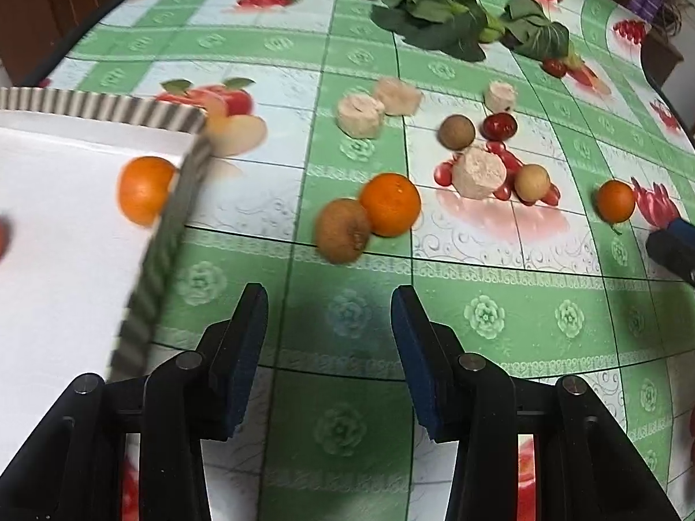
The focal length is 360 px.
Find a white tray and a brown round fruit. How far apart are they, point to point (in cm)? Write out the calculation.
White tray: pixel (70, 275), depth ≈ 13.6 cm
Brown round fruit: pixel (343, 222), depth ≈ 15.1 cm
Offset in the image plane ≈ 13.2 cm
Depth offset = 15.1 - 13.6 = 1.5 cm
Straight-line distance = √(offset in the image plane² + depth offset²) = √(13.2² + 1.5²) = 13.3 cm
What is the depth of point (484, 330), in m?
0.152
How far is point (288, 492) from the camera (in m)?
0.104
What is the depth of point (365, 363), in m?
0.139
